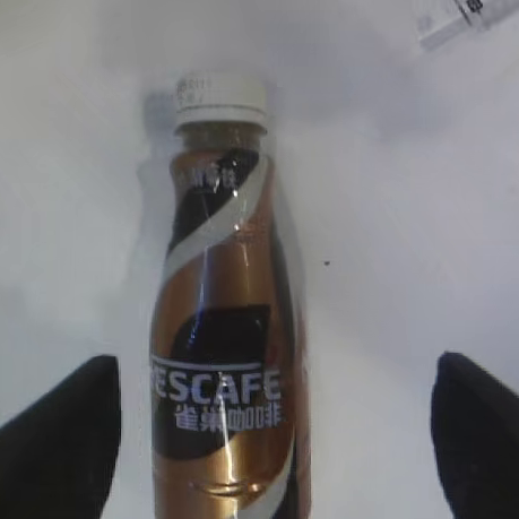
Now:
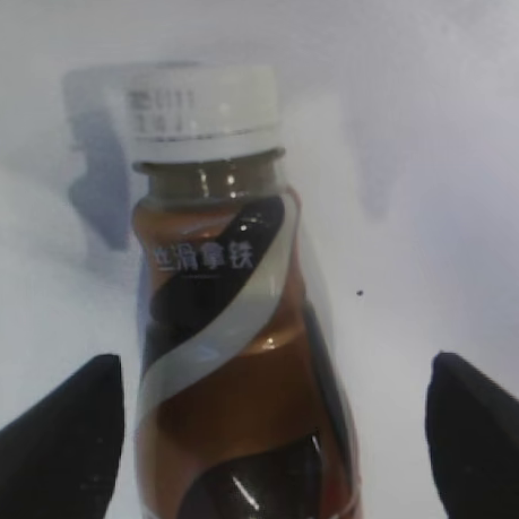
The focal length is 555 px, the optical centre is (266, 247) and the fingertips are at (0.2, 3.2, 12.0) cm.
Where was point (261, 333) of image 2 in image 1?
[236, 232]
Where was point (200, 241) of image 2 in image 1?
[205, 165]
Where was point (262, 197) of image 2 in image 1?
[248, 149]
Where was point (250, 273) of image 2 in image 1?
[233, 192]
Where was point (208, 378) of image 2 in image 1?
[200, 256]
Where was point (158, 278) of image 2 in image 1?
[180, 197]
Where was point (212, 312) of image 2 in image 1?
[207, 216]
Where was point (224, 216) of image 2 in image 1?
[222, 152]
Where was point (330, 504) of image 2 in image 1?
[273, 360]
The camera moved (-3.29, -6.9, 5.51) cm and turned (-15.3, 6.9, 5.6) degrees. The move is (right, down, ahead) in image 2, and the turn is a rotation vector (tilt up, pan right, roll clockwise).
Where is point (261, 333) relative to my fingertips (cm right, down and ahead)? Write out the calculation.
Match in image 1: (236, 232)
Lens distortion: small
Without the rotation = (236, 232) rotated by (15.3, -6.9, -5.6) degrees = (156, 84)
Disparity in y = 84 - 333 = -249 px
Pixels from centre = 84 - 247 = -163 px
Depth = (focal length * move down - pixels from centre * move ahead) / disparity = (555 * (-6.9) - (-163) * 5.51) / (-249) = (-3829.5 - (-898.13)) / (-249) = -2931.37 / (-249) = 11.8 cm
Right of the camera = (x - centre x) * depth / focal length = (261 - 266) * 11.8 / 555 = -0.1 cm
Down from the camera = (y - centre y) * depth / focal length = (333 - 247) * 11.8 / 555 = 1.8 cm
From the fingertips = (right, down, depth) - fingertips = (-0.1, 1.8, 11.8) - (0.2, 3.2, 12.0) = (-0.3, -1.4, -0.2) cm
Between the fingers? maybe
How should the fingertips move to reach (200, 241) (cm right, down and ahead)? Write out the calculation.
Match in image 1: (205, 165)
Lens distortion: small
Without the rotation = (205, 165) rotated by (15.3, -6.9, -5.6) degrees = (112, 10)
Disparity in y = 10 - 241 = -231 px
Pixels from centre = 10 - 247 = -237 px
Depth = (focal length * move down - pixels from centre * move ahead) / disparity = (555 * (-6.9) - (-237) * 5.51) / (-231) = (-3829.5 - (-1305.87)) / (-231) = -2523.63 / (-231) = 10.9 cm
Right of the camera = (x - centre x) * depth / focal length = (200 - 266) * 10.9 / 555 = -1.3 cm
Down from the camera = (y - centre y) * depth / focal length = (241 - 247) * 10.9 / 555 = -0.1 cm
From the fingertips = (right, down, depth) - fingertips = (-1.3, -0.1, 10.9) - (0.2, 3.2, 12.0) = (-1.5, -3.3, -1.1) cm
Between the fingers? no
